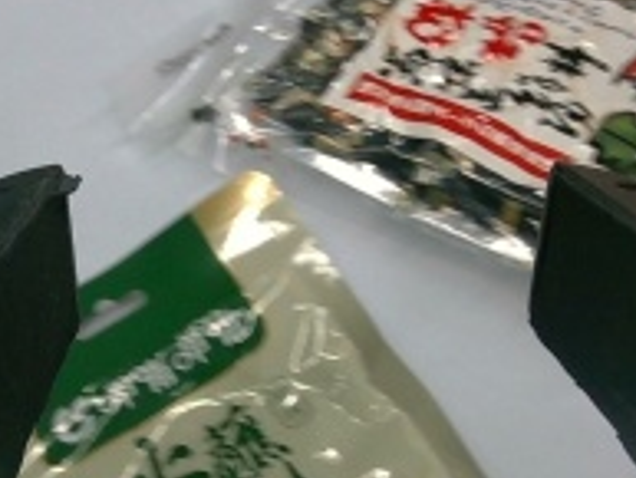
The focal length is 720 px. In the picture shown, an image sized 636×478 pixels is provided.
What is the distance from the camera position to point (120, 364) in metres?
0.210

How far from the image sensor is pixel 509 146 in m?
0.236

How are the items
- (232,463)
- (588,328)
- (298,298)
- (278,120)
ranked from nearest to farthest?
(588,328), (232,463), (298,298), (278,120)

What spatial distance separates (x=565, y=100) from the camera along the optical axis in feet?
0.812

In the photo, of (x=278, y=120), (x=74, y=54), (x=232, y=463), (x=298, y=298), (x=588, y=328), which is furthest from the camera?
(x=74, y=54)

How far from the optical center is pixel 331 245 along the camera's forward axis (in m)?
0.232

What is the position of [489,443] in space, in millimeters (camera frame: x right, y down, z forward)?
(46, 55, 197)

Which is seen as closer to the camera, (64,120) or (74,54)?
(64,120)

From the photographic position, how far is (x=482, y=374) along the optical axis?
0.208m

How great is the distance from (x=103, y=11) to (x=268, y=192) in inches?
5.17

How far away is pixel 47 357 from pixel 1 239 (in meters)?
0.019

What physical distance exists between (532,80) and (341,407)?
0.132 m

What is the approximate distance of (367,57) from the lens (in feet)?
0.867

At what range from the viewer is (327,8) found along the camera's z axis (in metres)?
0.282

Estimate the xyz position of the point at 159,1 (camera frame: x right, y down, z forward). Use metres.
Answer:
(-0.069, -0.104, 0.309)

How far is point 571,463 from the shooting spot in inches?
7.66

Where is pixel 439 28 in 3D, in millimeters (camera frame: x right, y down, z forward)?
(45, -79, 271)

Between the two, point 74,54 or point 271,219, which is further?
point 74,54

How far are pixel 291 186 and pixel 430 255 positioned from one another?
2.03 inches

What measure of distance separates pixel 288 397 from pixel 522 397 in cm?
6.6

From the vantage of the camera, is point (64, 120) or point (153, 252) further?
point (64, 120)

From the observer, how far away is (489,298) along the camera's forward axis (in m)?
0.221

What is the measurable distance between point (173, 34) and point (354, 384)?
170 millimetres
